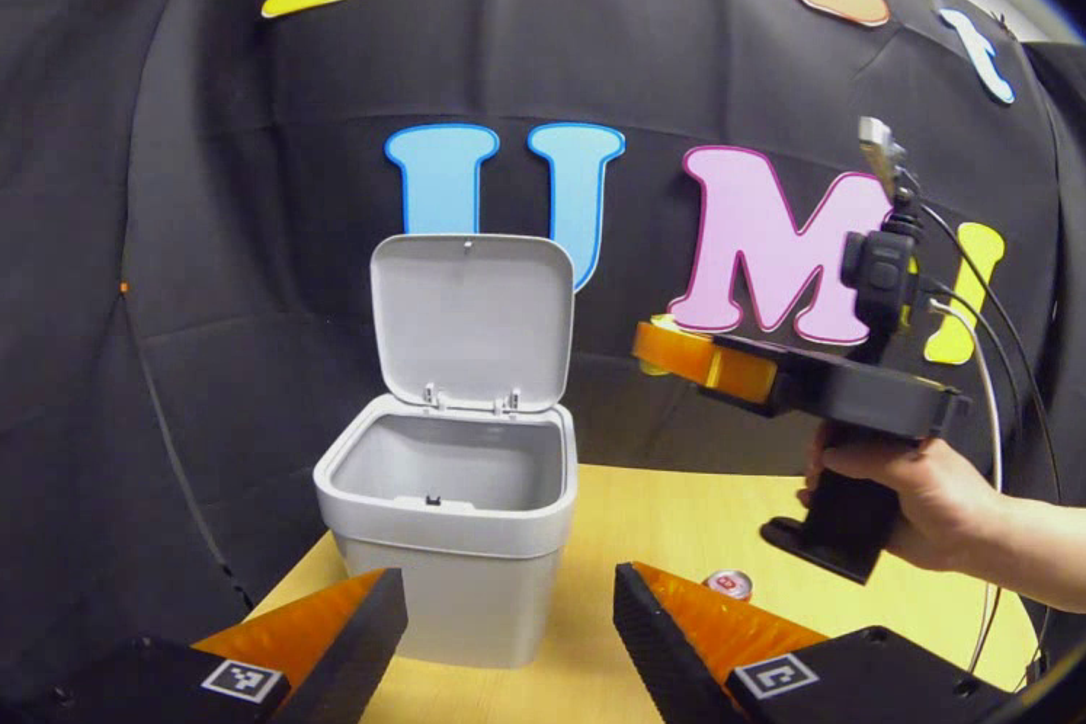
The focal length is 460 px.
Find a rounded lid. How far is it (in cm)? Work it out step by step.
Pixel: (474, 291)
Edges: (375, 323), (572, 323)
Apparent size = 572 − 375 = 197 px
True size ≈ 19.4 cm
Distance = focal length × true size / apparent size = 460 × 19.4 / 197 = 45.3 cm
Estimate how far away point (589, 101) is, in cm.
52.5
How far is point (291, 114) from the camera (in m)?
0.565
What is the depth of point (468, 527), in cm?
31.8
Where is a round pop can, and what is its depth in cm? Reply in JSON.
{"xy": [733, 582], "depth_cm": 42.7}
